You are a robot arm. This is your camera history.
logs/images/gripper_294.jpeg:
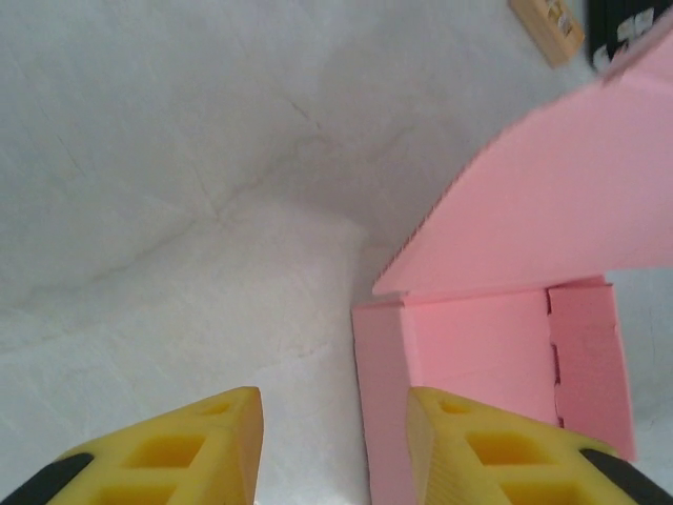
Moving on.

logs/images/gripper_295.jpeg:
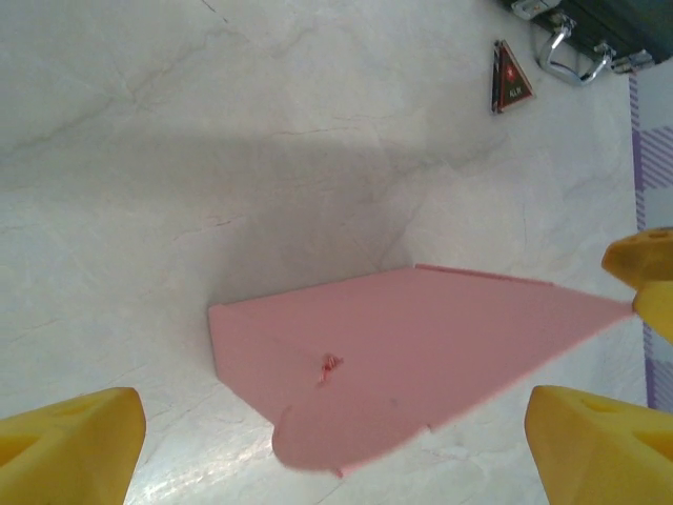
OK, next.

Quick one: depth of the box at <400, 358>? approx. 14.3cm
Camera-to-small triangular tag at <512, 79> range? approx. 37.2cm
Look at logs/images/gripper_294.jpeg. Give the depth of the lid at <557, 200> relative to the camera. approx. 13.5cm
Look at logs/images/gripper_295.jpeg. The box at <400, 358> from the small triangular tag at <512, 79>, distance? approx. 33.3cm
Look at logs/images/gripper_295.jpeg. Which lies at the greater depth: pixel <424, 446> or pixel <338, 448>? pixel <424, 446>
